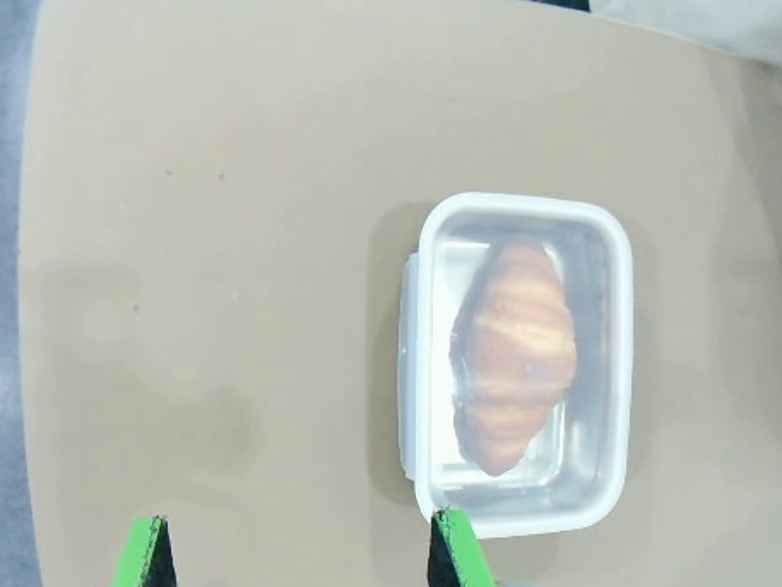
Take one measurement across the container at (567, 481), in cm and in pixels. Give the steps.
True span ≈ 21.2 cm
Edge pixels: (515, 195), (515, 534)
Span in pixels = 534 - 195 = 339 px
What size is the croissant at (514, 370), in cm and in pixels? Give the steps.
True span ≈ 14.0 cm
Edge pixels: (508, 245), (519, 461)
Span in pixels = sqrt((519 - 508)^2 + (461 - 245)^2) = 216 px
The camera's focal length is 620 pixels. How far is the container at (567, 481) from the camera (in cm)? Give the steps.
Depth = focal length * true span / span in pixels = 620 * 21.2 / 339 = 38.8 cm
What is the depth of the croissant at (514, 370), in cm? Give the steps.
Depth = focal length * true span / span in pixels = 620 * 14.0 / 216 = 40.2 cm
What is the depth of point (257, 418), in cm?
37.5
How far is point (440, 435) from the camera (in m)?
0.390
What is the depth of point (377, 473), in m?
0.387
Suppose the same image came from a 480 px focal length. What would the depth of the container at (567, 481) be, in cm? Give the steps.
Depth = focal length * true span / span in pixels = 480 * 21.2 / 339 = 30.0 cm
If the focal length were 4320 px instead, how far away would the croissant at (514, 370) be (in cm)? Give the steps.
Depth = focal length * true span / span in pixels = 4320 * 14.0 / 216 = 280.0 cm
